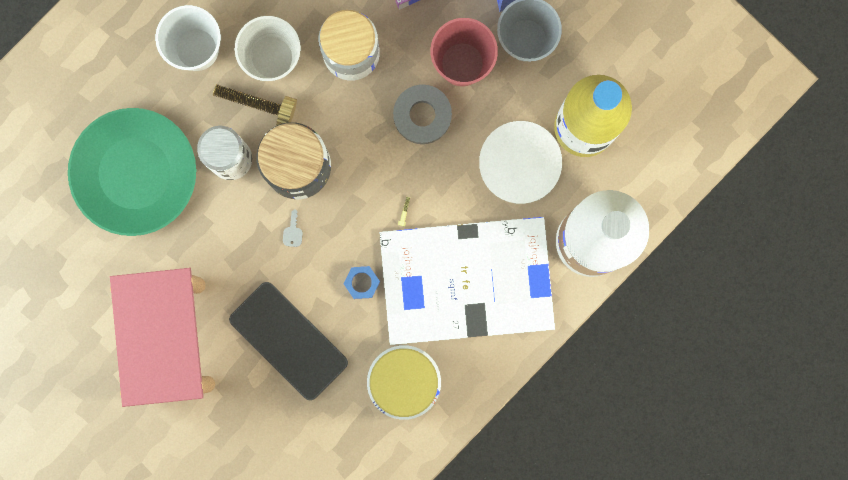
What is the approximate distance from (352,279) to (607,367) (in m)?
0.97

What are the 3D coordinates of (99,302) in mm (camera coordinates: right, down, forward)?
(-399, 77, 2374)

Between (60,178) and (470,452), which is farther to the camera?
(470,452)

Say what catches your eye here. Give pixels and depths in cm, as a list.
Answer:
- jar (403,382): 225.7 cm
- bottle (592,115): 215.3 cm

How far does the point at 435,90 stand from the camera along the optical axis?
7.773 feet

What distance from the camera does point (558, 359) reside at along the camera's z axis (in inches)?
127.50

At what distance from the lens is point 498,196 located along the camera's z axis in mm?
2377

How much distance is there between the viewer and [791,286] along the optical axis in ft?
10.65

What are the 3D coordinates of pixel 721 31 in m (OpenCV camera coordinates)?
(0.368, -0.258, 2.392)

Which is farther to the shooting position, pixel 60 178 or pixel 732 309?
pixel 732 309

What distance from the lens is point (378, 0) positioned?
2395mm

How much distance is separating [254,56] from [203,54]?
2.48 inches

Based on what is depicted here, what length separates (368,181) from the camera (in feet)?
7.82

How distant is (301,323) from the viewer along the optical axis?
7.755ft

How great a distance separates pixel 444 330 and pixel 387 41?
1.196 ft

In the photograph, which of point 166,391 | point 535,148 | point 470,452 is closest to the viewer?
point 166,391

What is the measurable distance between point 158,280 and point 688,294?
1.26 meters

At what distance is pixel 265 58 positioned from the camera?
7.830ft
